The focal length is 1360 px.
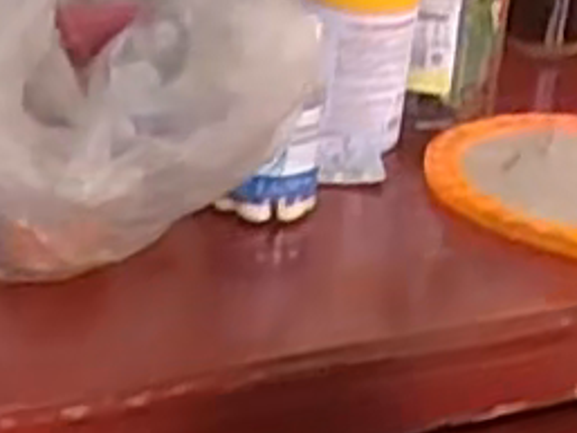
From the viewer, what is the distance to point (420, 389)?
60.8cm

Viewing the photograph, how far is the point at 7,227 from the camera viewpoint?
56.5 centimetres

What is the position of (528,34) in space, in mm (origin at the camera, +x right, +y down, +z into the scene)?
(166, -126, 955)

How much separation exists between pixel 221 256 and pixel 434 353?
0.118 m

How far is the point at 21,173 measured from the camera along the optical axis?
0.500 metres

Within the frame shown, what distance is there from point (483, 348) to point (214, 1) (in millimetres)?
204

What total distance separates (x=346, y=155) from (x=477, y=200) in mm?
85

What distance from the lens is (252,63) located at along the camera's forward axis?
61.5 cm

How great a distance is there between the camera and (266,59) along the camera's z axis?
61.3 centimetres

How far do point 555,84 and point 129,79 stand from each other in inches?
15.92

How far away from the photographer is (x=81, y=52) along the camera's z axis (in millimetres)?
754

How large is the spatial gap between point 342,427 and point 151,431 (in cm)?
9.4

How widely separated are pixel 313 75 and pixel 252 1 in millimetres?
47

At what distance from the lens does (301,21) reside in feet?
2.032

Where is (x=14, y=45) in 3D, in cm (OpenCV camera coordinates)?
(-11.6, -7.2, 56.9)

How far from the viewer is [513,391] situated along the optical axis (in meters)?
0.647

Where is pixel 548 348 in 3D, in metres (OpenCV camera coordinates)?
(0.118, 0.060, 0.633)

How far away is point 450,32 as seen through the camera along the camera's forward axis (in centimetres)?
77.8
